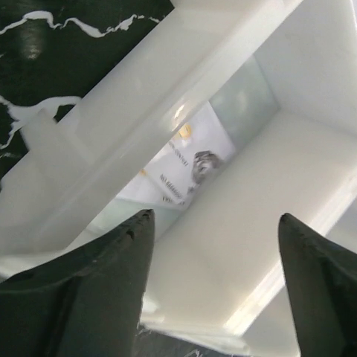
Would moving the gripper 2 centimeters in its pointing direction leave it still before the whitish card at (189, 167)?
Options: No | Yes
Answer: Yes
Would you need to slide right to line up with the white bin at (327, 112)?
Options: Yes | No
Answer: Yes
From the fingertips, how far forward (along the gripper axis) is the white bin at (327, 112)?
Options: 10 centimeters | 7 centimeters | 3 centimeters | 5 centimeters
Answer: 7 centimeters
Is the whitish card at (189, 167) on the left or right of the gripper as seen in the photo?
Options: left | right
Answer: left
